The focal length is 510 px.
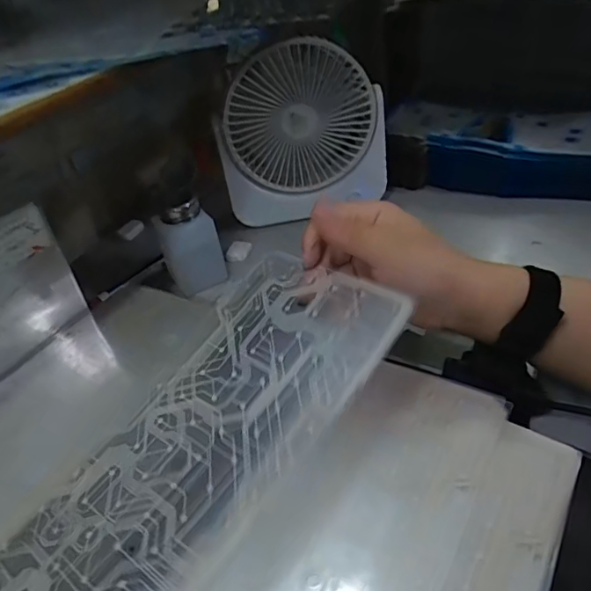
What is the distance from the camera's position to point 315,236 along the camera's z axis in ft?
1.135

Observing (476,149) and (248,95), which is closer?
(248,95)

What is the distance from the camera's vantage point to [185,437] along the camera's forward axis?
0.294 m

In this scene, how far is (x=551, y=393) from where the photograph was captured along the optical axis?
0.382 meters

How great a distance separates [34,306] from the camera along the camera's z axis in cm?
43.5

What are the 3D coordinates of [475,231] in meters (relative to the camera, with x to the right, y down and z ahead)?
(0.208, -0.074, 0.594)

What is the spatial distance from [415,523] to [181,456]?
137mm

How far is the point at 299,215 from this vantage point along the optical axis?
0.632 meters

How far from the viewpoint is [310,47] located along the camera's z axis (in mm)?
521

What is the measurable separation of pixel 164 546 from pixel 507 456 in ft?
0.682

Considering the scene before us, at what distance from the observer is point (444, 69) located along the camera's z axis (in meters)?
0.791

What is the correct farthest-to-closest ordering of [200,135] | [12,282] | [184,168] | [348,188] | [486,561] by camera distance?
[200,135] > [348,188] > [184,168] > [12,282] > [486,561]

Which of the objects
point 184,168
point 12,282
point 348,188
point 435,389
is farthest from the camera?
point 348,188

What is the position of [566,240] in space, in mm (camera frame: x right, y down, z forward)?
(298, -60, 564)

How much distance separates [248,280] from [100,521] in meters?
0.174

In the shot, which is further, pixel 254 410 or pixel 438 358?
pixel 438 358

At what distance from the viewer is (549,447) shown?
0.323m

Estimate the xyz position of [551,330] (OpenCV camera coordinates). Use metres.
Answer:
(0.171, 0.023, 0.344)

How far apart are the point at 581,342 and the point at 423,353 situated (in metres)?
0.130

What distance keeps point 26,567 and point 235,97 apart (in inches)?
17.88

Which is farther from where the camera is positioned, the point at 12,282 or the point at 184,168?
the point at 184,168

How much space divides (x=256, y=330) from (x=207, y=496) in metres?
0.109

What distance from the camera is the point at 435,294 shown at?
346 millimetres
